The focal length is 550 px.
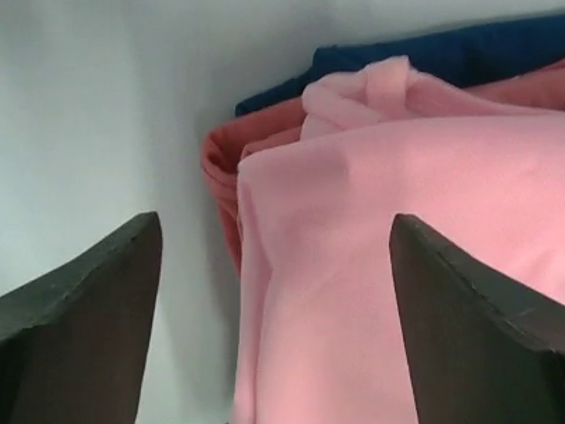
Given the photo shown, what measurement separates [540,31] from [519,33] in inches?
0.50

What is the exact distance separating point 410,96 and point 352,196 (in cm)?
4.6

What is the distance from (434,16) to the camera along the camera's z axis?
259 millimetres

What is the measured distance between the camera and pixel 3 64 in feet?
0.63

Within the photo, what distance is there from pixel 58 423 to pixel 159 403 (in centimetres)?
20.7

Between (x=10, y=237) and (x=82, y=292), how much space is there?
14.6cm

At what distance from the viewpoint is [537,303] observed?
0.09 m

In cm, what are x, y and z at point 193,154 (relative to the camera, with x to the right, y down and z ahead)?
(-3.9, -2.5, 23.3)

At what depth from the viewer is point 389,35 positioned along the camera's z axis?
252 mm

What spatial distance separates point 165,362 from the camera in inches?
10.62

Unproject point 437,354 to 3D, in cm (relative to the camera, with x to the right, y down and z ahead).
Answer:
(3.1, 2.9, 11.0)

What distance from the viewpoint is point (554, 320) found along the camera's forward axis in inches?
3.23

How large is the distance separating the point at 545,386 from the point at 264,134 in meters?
0.16

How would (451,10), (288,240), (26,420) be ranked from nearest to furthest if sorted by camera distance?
(26,420), (288,240), (451,10)

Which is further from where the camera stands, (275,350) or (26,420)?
(275,350)

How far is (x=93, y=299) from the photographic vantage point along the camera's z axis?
96mm

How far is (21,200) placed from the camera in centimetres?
21.3

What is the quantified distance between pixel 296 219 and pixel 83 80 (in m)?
0.10

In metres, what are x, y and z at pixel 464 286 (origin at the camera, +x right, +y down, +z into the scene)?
(0.032, 0.013, 0.097)

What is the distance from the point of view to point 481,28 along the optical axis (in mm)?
262

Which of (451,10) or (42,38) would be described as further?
(451,10)

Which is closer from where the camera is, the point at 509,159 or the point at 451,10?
the point at 509,159

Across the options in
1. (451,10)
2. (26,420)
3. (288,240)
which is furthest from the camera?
(451,10)
